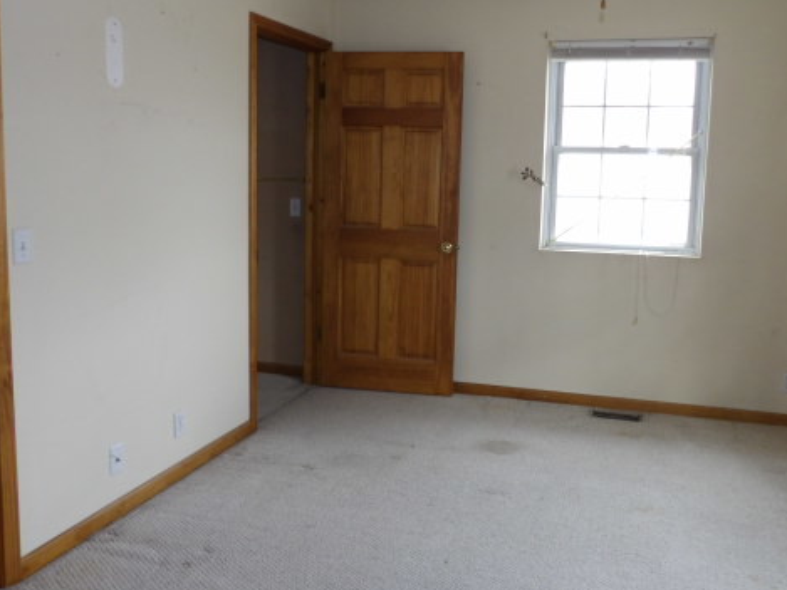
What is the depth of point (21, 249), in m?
2.38
